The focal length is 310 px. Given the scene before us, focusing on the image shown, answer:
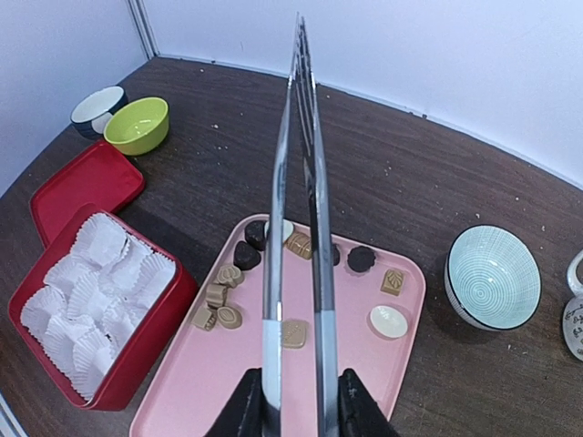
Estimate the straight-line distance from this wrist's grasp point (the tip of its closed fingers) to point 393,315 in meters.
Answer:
0.213

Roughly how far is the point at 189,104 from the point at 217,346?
1.404 ft

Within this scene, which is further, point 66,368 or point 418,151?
point 418,151

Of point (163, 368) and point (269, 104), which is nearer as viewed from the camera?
point (163, 368)

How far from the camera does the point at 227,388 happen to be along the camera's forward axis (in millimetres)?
261

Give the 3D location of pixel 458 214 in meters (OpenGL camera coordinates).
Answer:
(0.210, 0.002, -0.362)

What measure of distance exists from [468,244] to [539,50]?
319 millimetres

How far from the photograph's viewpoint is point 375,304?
0.302 m

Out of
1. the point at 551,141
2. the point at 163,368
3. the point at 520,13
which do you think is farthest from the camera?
the point at 551,141

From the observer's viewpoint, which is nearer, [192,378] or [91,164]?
[192,378]

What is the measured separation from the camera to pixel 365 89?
522mm

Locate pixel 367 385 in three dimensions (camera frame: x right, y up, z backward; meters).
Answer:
(0.067, -0.160, -0.256)

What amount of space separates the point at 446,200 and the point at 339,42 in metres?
0.323

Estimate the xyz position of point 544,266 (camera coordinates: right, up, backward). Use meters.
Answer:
(0.324, -0.065, -0.310)

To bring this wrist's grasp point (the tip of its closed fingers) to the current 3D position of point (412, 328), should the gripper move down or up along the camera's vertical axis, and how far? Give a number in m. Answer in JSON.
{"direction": "down", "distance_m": 0.057}

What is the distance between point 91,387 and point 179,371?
4.07 inches

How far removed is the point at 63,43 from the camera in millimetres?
474

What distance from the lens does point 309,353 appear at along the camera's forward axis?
0.913 feet

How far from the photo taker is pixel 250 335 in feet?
0.953

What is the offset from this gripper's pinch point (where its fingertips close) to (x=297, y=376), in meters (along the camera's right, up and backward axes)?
(-0.001, -0.097, -0.174)

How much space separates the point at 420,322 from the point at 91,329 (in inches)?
13.82

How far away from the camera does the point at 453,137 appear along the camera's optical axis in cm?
44.6

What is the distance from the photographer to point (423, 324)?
0.946 ft

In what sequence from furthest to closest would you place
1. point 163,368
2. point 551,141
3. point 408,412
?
point 551,141, point 163,368, point 408,412

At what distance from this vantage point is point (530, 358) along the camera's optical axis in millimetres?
250

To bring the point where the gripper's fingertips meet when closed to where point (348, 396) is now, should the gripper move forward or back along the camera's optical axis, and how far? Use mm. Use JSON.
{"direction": "back", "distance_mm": 20}

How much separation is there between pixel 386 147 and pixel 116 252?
1.301 ft
